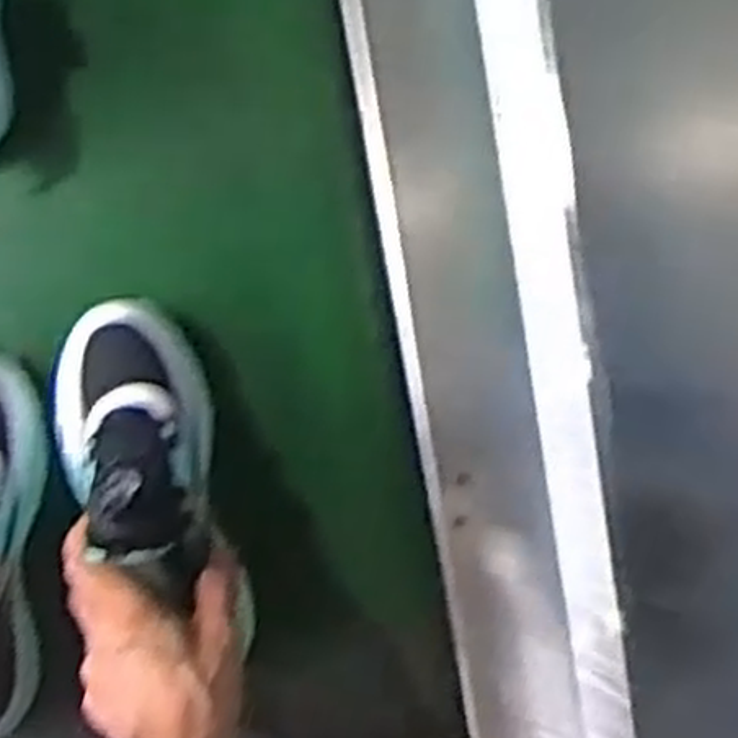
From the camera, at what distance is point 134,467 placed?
27.54 inches

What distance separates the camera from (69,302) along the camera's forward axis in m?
0.825

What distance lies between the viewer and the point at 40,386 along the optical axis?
79.0cm

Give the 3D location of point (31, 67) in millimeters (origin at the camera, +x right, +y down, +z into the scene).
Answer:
(-212, -189, 804)

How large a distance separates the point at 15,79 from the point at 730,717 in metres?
0.751

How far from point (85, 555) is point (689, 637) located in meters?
0.584

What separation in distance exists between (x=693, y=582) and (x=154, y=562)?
0.569 meters

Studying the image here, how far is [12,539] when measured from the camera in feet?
2.463

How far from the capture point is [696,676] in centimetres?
12.5

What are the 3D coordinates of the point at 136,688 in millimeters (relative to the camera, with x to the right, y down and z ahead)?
(-120, 164, 665)

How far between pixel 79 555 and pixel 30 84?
307mm

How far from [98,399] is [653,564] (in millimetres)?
656

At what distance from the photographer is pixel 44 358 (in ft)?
2.679

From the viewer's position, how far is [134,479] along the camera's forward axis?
695 millimetres

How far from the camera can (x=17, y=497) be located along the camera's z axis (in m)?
0.751

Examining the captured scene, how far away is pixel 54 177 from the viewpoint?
2.660 feet

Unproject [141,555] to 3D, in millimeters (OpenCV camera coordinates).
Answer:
(-118, 97, 670)
